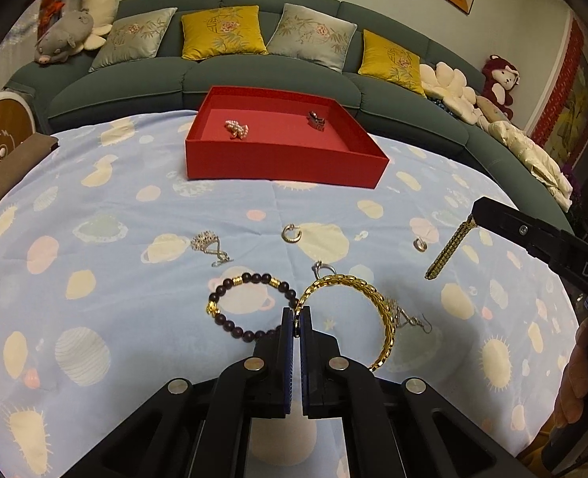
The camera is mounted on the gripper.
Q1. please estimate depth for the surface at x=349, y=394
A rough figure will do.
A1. about 6 cm

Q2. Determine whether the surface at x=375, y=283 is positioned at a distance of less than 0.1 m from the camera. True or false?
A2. false

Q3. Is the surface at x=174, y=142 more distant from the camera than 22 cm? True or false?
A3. true

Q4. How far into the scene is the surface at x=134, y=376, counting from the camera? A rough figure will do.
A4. about 12 cm

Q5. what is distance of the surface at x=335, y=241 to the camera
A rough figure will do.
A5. about 23 cm

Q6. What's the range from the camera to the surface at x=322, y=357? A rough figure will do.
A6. about 8 cm

